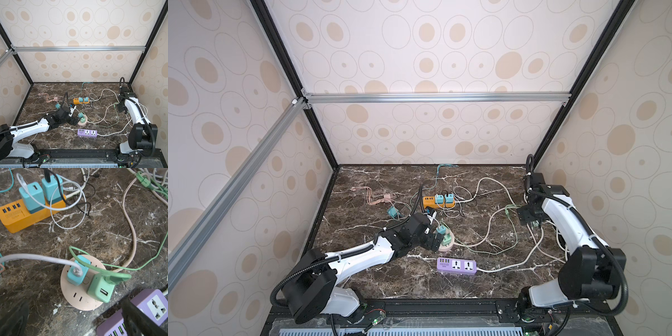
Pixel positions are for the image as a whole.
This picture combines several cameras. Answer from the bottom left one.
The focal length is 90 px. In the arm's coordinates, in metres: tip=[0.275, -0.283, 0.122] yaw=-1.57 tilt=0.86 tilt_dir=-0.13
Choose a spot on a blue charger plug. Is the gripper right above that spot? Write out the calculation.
Blue charger plug: pixel (77, 280)
Where the gripper would land: (67, 300)
Gap right in the picture ≈ 0.011 m
Gap up in the picture ≈ 0.028 m
Picture right, in the arm's axes = (cos(yaw), sin(yaw)) = (cos(-1.57), sin(-1.57)) = (0.001, -1.000)
Picture up, in the arm's axes = (-sin(yaw), cos(yaw)) = (1.000, 0.001)
Move = gap right × picture right + gap up × picture up = 0.011 × (0.001, -1.000) + 0.028 × (1.000, 0.001) = (0.028, -0.011) m
New position = tip + move = (0.275, -0.283) + (0.028, -0.011) = (0.303, -0.294) m
Length of the move = √(0.028² + (-0.011)²) = 0.030 m
Lined up (within 0.02 m)? 0.030 ≥ 0.02, so no
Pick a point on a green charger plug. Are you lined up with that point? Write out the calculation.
Green charger plug: pixel (100, 288)
Where the gripper would land: (67, 300)
Gap right in the picture ≈ 0.047 m
Gap up in the picture ≈ 0.017 m
Picture right, in the arm's axes = (cos(yaw), sin(yaw)) = (cos(-1.57), sin(-1.57)) = (0.001, -1.000)
Picture up, in the arm's axes = (-sin(yaw), cos(yaw)) = (1.000, 0.001)
Move = gap right × picture right + gap up × picture up = 0.047 × (0.001, -1.000) + 0.017 × (1.000, 0.001) = (0.017, -0.047) m
New position = tip + move = (0.275, -0.283) + (0.017, -0.047) = (0.292, -0.330) m
Length of the move = √(0.017² + (-0.047)²) = 0.050 m
Lined up (within 0.02 m)? 0.050 ≥ 0.02, so no
